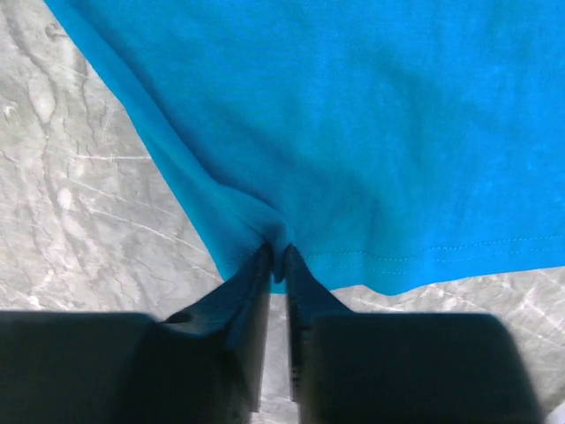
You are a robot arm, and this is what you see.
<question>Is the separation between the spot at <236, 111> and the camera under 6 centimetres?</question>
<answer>no</answer>
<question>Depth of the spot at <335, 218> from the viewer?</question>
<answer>approximately 14.4 centimetres</answer>
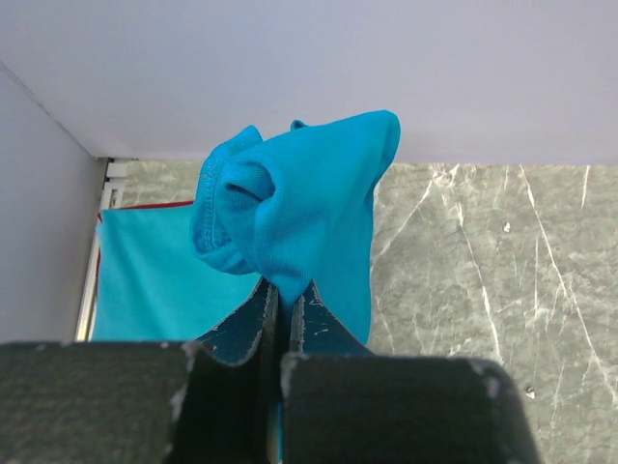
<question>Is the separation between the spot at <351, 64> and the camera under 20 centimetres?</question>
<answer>no</answer>
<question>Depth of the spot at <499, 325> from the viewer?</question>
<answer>approximately 44.4 centimetres</answer>
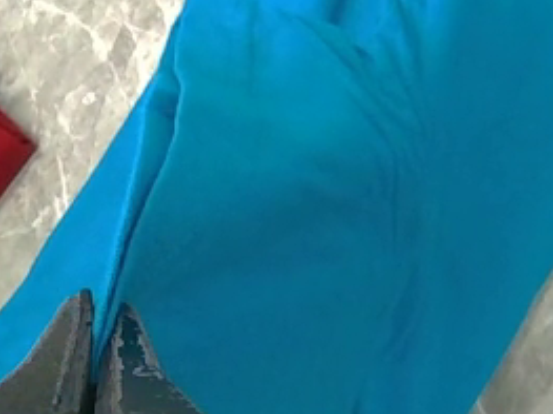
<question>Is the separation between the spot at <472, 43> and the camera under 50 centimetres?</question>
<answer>yes</answer>
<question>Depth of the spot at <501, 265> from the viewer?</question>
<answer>approximately 32.6 centimetres</answer>
